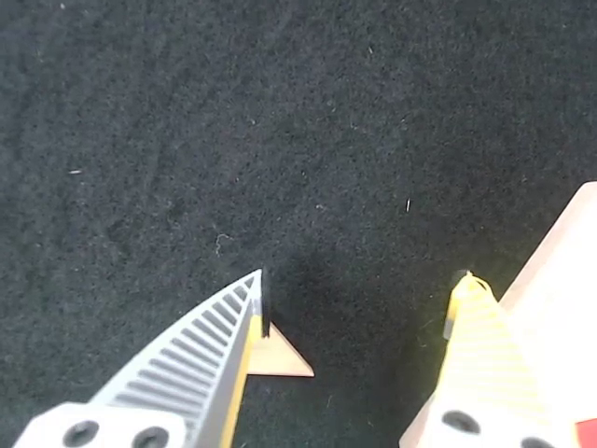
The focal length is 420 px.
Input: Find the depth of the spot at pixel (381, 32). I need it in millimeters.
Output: Approx. 147 millimetres
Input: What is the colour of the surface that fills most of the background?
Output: Black or very dark grey.
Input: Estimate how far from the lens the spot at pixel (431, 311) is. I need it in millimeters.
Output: Approx. 154 millimetres
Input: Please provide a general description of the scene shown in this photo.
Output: The photo shows a dark, felt-like surface scattered with small bits of lint. Two gripper fingers reach in from the bottom edge, and a tan, pointed piece is partly visible behind the left one. A pale object with a small patch of red is partly visible at the right edge.
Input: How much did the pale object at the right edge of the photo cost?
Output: The cost of that object cannot be determined from the photo.
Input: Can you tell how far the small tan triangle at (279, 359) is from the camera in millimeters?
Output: Approx. 145 millimetres
